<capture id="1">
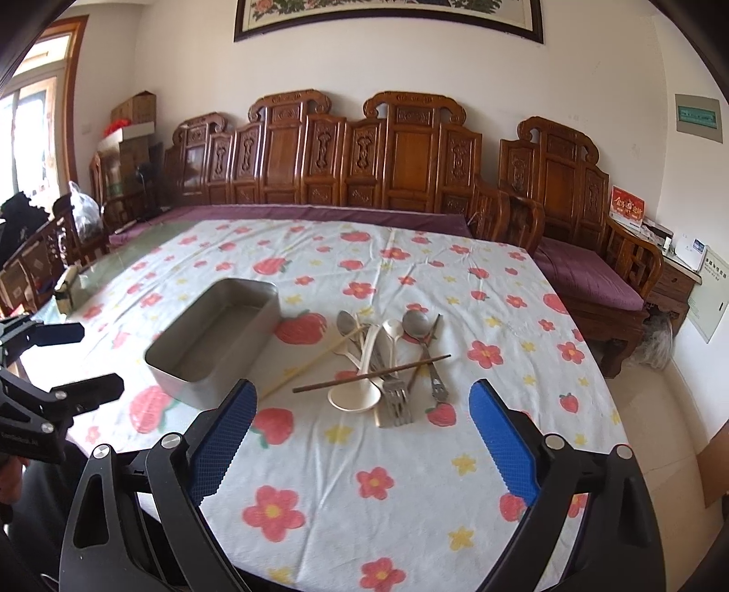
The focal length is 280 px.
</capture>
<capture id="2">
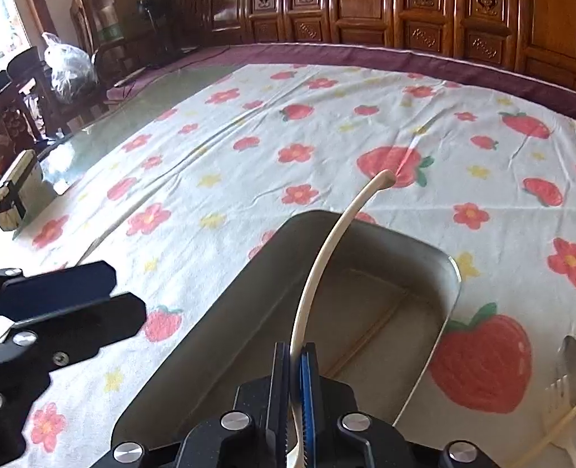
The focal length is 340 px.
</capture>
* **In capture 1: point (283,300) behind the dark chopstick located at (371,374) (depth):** 147 mm
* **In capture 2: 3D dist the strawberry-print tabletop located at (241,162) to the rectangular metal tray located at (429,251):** 270 mm
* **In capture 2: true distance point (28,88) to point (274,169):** 1713 mm
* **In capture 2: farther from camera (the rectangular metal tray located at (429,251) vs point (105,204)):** Point (105,204)
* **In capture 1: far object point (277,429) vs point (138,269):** Point (138,269)
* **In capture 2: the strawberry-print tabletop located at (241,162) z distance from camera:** 405 mm
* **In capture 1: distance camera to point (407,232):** 757 mm
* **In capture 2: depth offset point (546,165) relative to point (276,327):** 83 mm
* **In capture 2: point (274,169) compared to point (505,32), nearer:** Point (274,169)
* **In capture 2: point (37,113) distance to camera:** 1263 mm
